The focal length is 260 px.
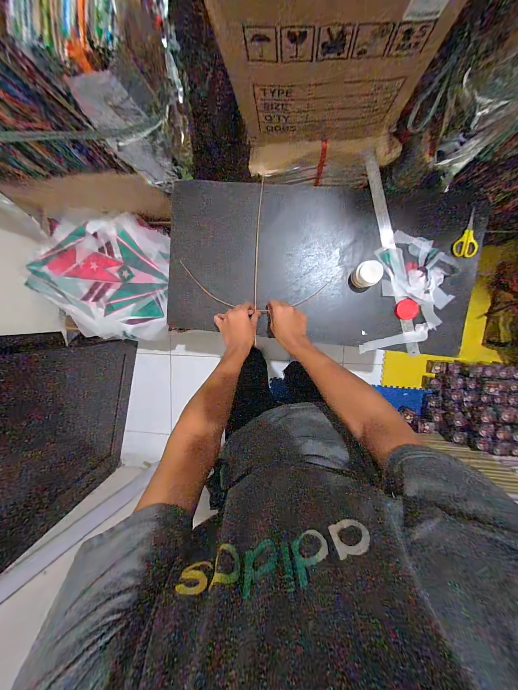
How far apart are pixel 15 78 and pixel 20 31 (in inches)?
3.48

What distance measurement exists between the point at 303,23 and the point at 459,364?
1350mm

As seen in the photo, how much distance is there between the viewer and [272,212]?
2.268ft

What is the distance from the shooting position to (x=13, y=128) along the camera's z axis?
542mm

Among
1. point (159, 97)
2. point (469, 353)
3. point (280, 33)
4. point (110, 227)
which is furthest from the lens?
point (469, 353)

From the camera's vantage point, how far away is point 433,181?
0.648m

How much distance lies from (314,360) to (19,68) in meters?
0.694

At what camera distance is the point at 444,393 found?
1228 mm

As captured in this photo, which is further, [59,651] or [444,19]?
[444,19]

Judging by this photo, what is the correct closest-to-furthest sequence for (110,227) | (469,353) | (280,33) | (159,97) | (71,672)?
(71,672), (280,33), (159,97), (110,227), (469,353)

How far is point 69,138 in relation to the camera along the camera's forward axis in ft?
1.865

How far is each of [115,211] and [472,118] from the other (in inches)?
40.89

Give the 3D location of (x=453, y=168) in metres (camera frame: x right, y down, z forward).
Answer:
(0.464, -0.422, 0.608)

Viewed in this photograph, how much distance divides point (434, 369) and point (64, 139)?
1591mm

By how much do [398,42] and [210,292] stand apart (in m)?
0.577

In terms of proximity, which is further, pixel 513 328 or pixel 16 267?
pixel 513 328

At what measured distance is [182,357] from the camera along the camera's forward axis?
1.496m

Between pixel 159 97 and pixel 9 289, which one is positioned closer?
pixel 159 97

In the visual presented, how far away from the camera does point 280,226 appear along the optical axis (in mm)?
691

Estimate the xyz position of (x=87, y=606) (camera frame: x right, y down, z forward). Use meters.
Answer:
(-0.138, 0.211, 0.206)

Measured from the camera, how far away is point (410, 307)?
631mm

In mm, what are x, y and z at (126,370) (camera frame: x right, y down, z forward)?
(-753, 143, 1451)

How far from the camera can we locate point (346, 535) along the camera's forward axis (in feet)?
0.774
